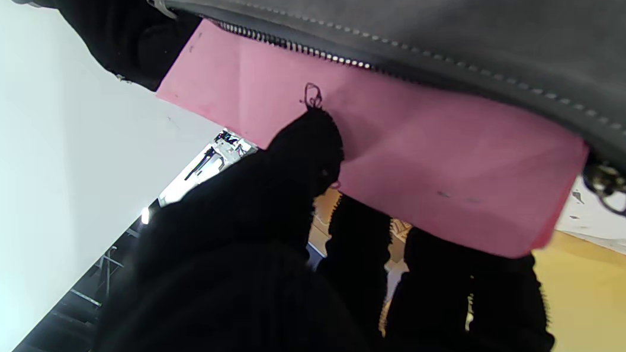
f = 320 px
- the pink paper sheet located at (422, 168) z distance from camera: 0.11 m
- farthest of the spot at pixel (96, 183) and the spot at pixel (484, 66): the spot at pixel (96, 183)
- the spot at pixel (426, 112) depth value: 0.11 m
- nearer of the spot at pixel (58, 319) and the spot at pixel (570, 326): the spot at pixel (570, 326)
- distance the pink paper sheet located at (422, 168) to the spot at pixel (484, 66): 0.04 m
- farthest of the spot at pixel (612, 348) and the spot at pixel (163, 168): the spot at pixel (163, 168)
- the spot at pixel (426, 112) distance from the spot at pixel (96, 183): 1.13 m
